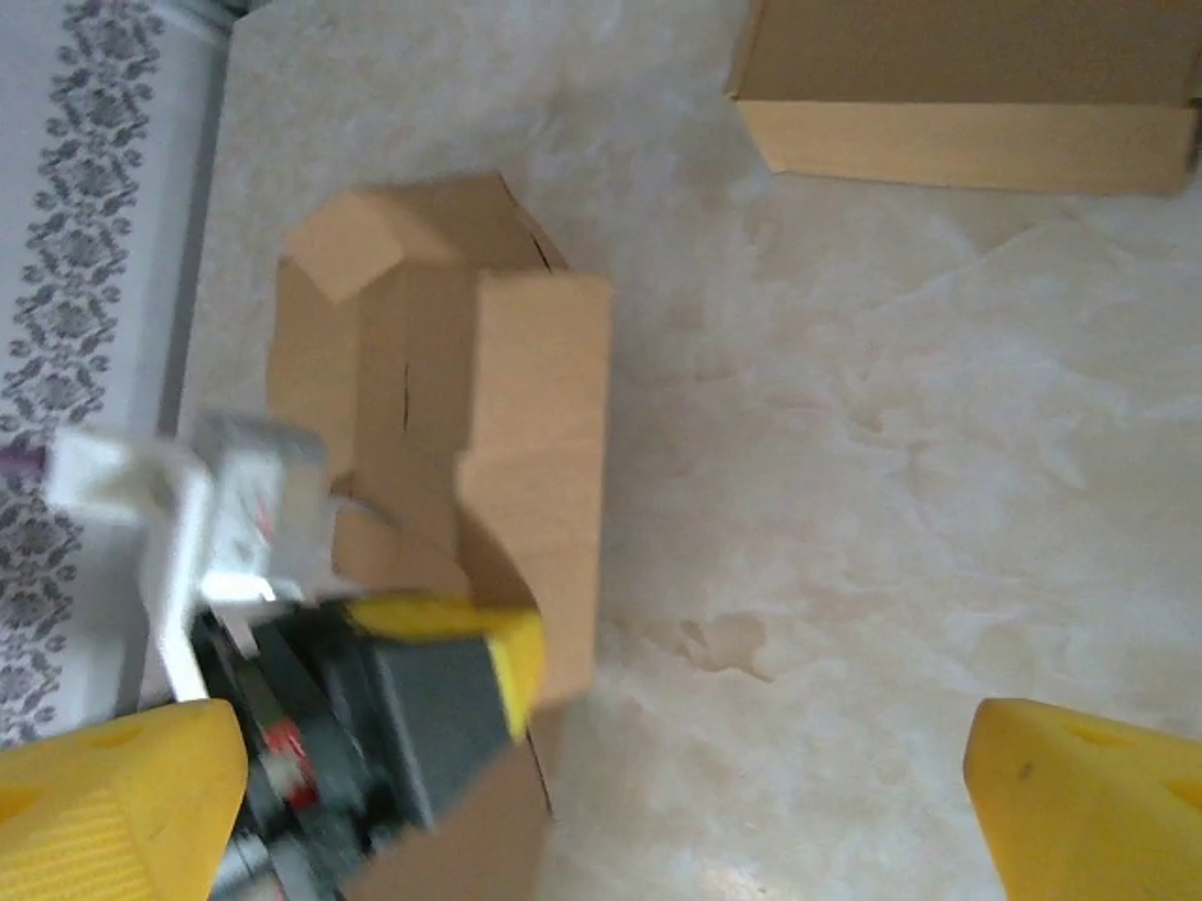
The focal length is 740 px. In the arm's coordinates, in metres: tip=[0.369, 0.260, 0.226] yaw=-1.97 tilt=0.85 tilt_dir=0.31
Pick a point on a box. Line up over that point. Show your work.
Box: pixel (1024, 94)
Where the gripper would land: (955, 632)
Offset right in the picture ≈ 0.042 m
Offset up in the picture ≈ 0.164 m
Picture right, in the arm's axes = (cos(yaw), sin(yaw)) = (cos(-1.97), sin(-1.97)) = (-0.389, -0.921)
Picture up, in the arm's axes = (-sin(yaw), cos(yaw)) = (0.921, -0.389)
Move = offset right * picture right + offset up * picture up = 0.042 * (-0.389, -0.921) + 0.164 * (0.921, -0.389) = (0.135, -0.102) m
New position = tip + move = (0.369, 0.260) + (0.135, -0.102) = (0.504, 0.158) m
Distance to move = sqrt(0.135^2 + (-0.102)^2) = 0.169 m
Lined up to begin with (within 0.02 m)? 0.169 >= 0.02, so no
